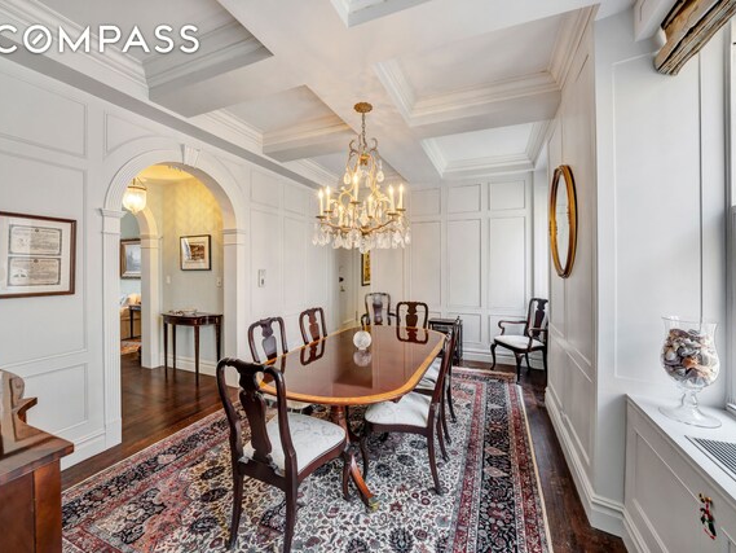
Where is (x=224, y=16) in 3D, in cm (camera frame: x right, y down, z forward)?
(-90, -165, 200)

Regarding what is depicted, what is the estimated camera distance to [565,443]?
218cm

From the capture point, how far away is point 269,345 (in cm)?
261

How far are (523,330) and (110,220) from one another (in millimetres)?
4846

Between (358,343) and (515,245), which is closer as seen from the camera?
(358,343)

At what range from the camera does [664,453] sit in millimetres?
1231

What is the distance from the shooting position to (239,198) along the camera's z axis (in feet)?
12.1

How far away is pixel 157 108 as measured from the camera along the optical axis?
103 inches

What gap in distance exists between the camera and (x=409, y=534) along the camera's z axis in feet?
5.25

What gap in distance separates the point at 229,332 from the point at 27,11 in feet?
9.63

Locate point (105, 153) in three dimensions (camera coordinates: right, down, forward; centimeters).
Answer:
(-202, -95, 248)

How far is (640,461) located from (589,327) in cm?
67

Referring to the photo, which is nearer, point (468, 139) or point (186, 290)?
point (468, 139)

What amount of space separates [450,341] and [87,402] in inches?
108

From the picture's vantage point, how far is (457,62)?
2.30 meters

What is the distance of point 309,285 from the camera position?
506 centimetres

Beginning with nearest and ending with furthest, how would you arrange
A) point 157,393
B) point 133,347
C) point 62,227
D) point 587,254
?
point 587,254 → point 62,227 → point 157,393 → point 133,347

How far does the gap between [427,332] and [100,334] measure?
9.34 ft

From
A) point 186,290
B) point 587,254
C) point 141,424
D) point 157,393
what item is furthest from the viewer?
point 186,290

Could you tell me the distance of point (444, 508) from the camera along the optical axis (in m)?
1.76

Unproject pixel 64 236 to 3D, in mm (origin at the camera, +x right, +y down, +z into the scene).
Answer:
(-2125, -280, 2264)

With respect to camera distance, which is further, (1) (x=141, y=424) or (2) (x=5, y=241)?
(1) (x=141, y=424)

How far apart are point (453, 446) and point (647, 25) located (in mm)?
2770
